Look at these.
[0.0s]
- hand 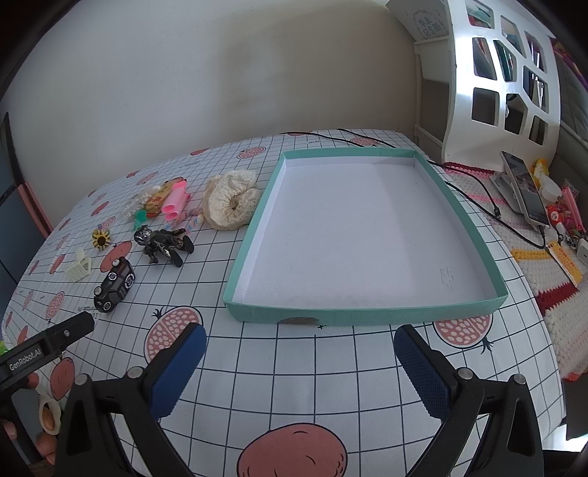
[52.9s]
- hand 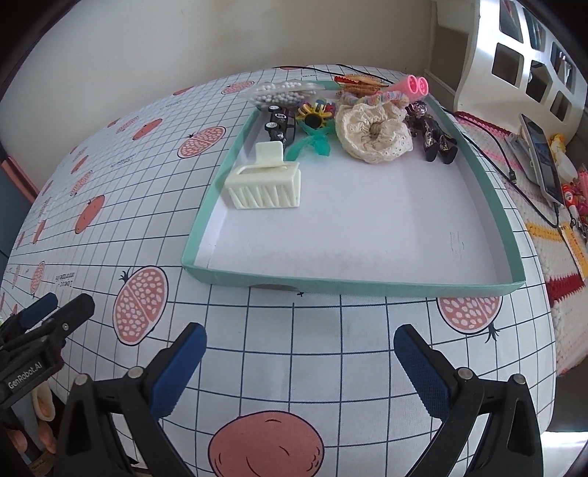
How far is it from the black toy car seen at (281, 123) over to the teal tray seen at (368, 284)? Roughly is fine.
Approximately 16 cm
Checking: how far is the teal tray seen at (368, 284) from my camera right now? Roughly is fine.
Approximately 11 cm
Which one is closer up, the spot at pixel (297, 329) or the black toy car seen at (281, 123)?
The spot at pixel (297, 329)
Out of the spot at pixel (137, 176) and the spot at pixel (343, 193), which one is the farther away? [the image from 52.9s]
The spot at pixel (137, 176)
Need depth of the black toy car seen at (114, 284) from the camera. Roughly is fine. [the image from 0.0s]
Approximately 19 cm
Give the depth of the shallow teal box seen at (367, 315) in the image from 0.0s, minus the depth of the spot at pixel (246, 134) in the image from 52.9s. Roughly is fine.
-5 cm
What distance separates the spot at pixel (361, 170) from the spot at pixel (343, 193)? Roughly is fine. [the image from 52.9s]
Approximately 4 cm
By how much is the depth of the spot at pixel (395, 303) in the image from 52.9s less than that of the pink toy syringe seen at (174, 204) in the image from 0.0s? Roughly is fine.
14 cm
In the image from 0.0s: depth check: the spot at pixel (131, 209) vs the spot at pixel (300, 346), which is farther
The spot at pixel (131, 209)
